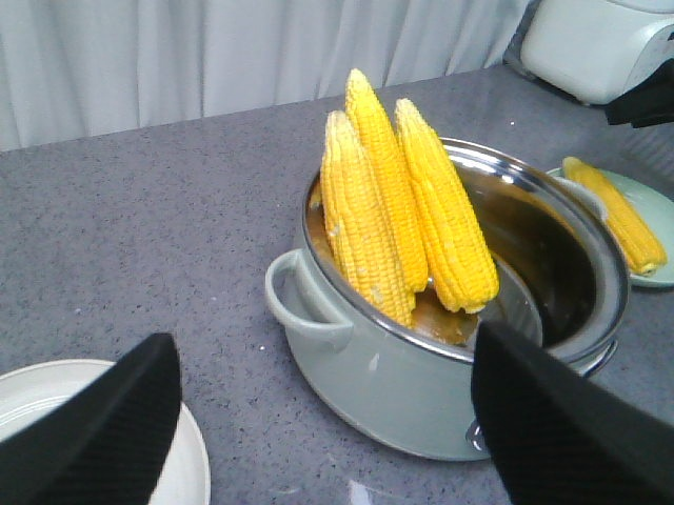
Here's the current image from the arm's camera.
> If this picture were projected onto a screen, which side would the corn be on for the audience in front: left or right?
right
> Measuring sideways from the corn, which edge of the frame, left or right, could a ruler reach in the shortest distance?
right
